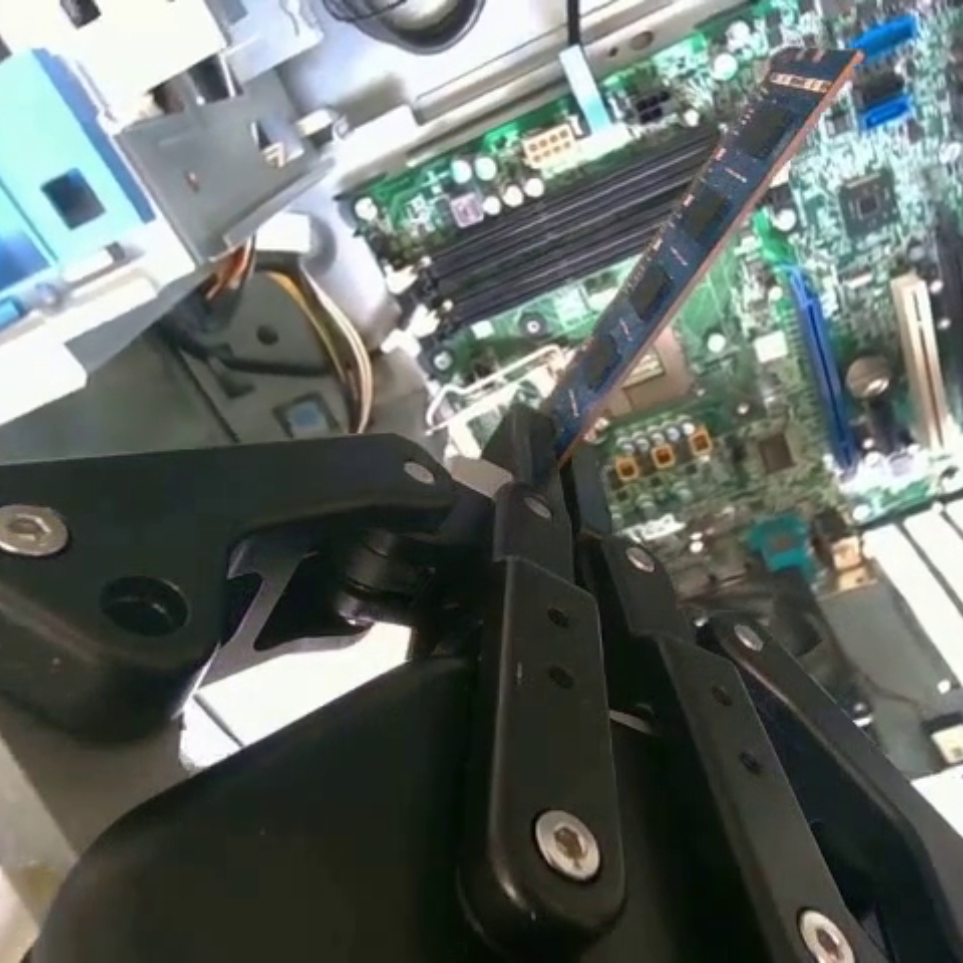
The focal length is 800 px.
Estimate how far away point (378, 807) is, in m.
0.066
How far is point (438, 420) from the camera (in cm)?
35.2
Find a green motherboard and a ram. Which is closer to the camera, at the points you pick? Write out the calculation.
Green motherboard: pixel (875, 219), depth ≈ 32.7 cm
Ram: pixel (697, 231), depth ≈ 14.1 cm
Depths: 14.1 < 32.7
Closer to the camera: ram
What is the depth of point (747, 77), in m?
0.301
